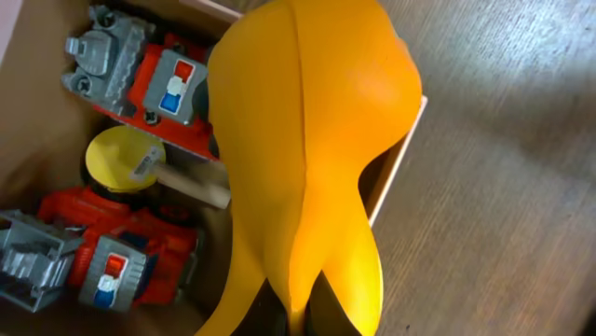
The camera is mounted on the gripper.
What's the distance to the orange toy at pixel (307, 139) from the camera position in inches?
about 3.2 inches

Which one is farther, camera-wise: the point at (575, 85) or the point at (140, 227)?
the point at (575, 85)

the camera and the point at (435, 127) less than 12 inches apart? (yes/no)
yes

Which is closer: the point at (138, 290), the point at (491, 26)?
the point at (138, 290)

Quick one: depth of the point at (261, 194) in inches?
about 3.4 inches

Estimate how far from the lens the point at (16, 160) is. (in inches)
about 6.5 inches

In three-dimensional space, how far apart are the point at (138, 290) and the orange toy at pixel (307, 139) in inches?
about 6.1 inches

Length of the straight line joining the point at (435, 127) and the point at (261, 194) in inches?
about 7.4 inches

